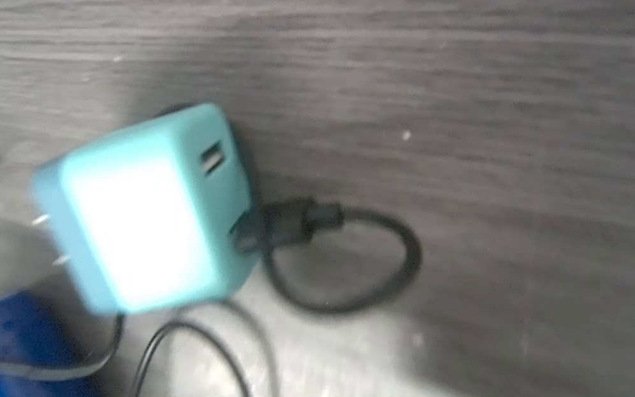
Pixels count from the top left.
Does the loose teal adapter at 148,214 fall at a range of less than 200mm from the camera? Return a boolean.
True

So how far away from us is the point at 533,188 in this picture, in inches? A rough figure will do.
It's roughly 4in from the lens.

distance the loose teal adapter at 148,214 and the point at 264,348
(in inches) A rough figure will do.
It's about 2in.

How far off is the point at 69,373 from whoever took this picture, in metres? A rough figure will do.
The camera is 0.14m from the point at 69,373.

